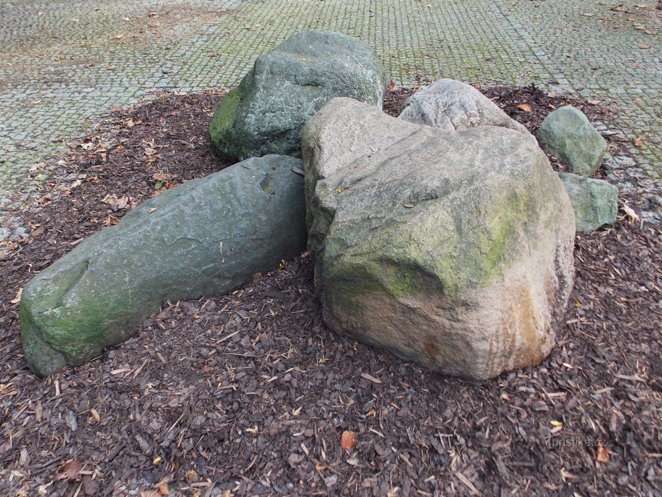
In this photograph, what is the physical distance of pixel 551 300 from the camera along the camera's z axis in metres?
2.66

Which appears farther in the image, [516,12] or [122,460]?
[516,12]

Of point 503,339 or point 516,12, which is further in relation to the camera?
point 516,12

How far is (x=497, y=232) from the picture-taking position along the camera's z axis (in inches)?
94.6

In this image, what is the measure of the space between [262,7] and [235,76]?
3.25 m

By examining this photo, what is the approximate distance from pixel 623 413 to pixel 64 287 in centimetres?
300

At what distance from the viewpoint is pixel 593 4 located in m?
8.17

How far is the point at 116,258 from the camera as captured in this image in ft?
9.56

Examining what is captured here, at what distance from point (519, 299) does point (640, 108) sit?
13.7ft

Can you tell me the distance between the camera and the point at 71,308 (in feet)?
9.00

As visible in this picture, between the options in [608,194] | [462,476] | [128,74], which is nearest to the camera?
[462,476]

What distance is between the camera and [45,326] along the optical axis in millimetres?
2720

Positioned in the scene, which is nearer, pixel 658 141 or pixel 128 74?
pixel 658 141

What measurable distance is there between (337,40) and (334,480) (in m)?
3.94

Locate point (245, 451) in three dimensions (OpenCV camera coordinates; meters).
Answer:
(-0.42, 0.99, 2.42)

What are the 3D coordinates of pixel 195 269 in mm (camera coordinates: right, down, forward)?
(-860, 136, 3129)

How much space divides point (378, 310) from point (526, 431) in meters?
0.89

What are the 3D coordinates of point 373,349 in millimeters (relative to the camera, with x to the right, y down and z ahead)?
(238, 559, 2737)

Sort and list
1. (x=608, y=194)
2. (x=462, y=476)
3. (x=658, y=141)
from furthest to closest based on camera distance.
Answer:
(x=658, y=141) > (x=608, y=194) > (x=462, y=476)

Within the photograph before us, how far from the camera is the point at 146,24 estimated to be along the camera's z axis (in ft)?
28.2

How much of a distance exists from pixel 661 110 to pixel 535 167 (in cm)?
370

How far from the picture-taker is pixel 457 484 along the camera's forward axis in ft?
7.22

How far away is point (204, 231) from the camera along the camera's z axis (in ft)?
10.3
